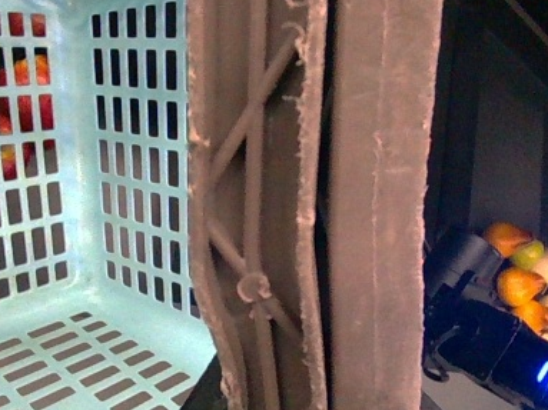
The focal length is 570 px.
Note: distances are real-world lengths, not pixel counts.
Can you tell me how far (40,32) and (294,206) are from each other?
1.021 ft

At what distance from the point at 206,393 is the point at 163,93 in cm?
25.8

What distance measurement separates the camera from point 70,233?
36.8 centimetres

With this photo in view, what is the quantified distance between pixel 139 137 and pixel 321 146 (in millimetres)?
277

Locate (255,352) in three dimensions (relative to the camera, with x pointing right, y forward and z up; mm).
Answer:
(-2, 75, -20)

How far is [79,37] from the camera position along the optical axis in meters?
0.34

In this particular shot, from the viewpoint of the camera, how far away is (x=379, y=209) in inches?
2.86

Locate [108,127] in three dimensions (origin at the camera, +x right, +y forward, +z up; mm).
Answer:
(-102, 351, 47)

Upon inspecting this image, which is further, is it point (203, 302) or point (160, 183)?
point (160, 183)

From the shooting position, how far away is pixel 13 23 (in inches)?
12.91

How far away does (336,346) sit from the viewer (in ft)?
0.23

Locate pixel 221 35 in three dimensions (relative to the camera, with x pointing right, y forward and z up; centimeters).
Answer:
(-0.7, 7.5, 2.2)

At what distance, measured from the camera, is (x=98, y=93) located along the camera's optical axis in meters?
0.35

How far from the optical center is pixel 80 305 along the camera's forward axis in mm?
373

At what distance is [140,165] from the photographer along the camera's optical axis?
34.3cm

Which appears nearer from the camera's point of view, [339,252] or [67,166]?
[339,252]

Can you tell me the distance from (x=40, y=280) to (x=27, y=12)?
164 millimetres

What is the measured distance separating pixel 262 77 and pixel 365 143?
0.01 meters

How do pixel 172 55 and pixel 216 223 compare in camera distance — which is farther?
pixel 172 55

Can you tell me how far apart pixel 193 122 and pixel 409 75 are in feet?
0.09

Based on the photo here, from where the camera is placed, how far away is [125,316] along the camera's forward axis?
363 millimetres
